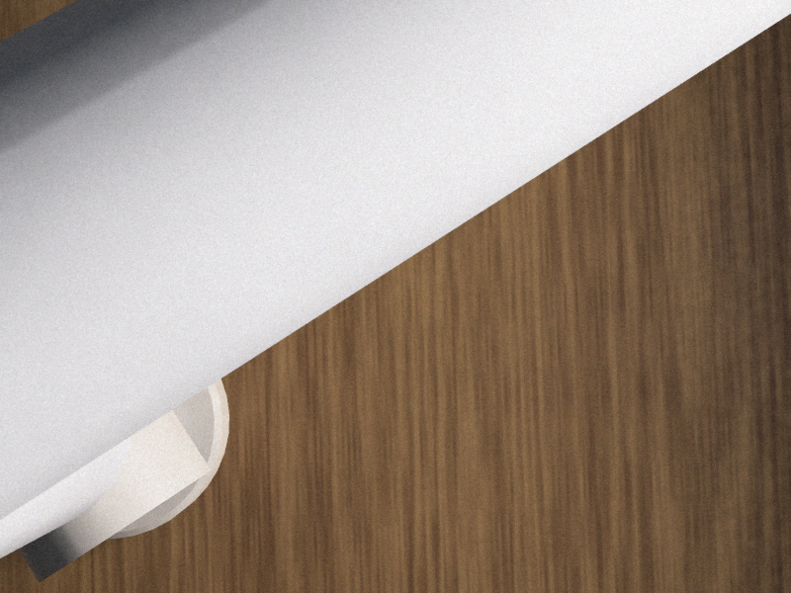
The camera is separated from point x=131, y=458 by 0.517 metres.
Seen from the camera, point x=62, y=102 lies at a depth of 0.182 metres.
Point x=268, y=162 lies at roughly 0.186 metres from the camera.
As far as I can tell, point x=431, y=113 is 0.195 metres from the camera.
Of point x=60, y=0 and point x=21, y=429, the camera is closer to point x=21, y=429.
The range from the camera to point x=386, y=171 is 0.196 metres.
